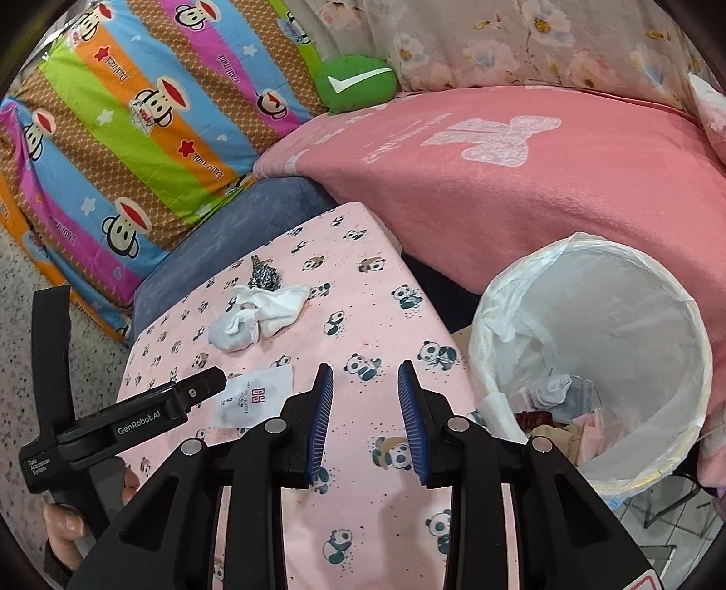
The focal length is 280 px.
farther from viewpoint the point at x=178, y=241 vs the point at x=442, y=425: the point at x=178, y=241
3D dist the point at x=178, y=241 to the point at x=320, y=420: 42 inches
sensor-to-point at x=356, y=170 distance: 21 inches
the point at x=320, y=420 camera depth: 4 inches
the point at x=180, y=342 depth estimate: 17 inches
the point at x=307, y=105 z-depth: 38 inches
